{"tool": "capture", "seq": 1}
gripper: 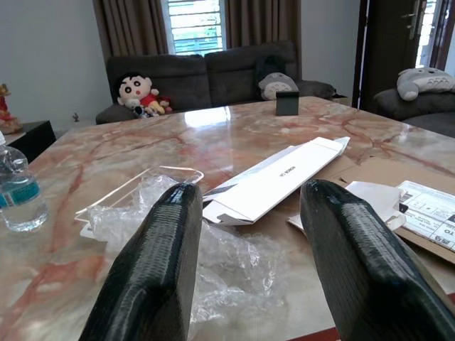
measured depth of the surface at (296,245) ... 0.31 meters.
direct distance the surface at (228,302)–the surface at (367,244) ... 0.19 meters.
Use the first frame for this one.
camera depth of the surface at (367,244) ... 0.06 meters.
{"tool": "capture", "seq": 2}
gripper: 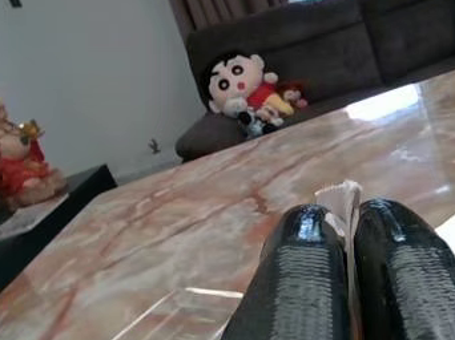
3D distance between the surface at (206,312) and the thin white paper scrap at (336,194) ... 0.35 meters.
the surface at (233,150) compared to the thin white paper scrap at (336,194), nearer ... The thin white paper scrap at (336,194).
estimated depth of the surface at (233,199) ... 0.69 meters.
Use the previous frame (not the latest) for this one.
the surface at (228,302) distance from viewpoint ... 0.23 meters.
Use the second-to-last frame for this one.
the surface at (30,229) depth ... 0.39 meters.
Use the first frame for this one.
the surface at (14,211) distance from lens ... 0.37 meters.
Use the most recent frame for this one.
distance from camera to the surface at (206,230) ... 0.62 meters.
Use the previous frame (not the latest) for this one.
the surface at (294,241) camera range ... 0.32 meters.
